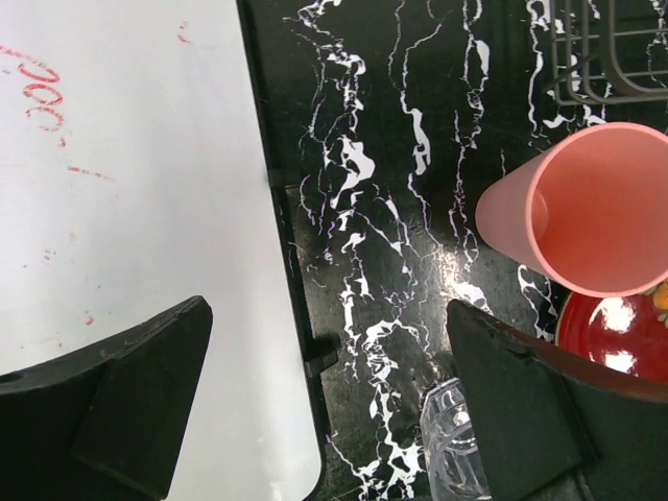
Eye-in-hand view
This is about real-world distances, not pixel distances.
So how far is pixel x=625, y=337 from pixel x=378, y=448? Answer in a sentence. It's about 0.223 meters.
From where this photo was taken, how far away is pixel x=625, y=337? Tell me briefly. 0.326 meters, roughly.
What's the camera depth reading for pixel x=316, y=100? Answer in a sentence. That's 0.327 meters.
Camera-to-pixel x=378, y=448 range? Answer in a sentence. It's roughly 0.348 meters from the lens.
Estimate the distance between the camera and pixel x=423, y=67. Tell me briefly. Looks like 0.322 meters.
How far into the scene is pixel x=269, y=253, counting from the camera? Tell me briefly. Around 0.303 meters.
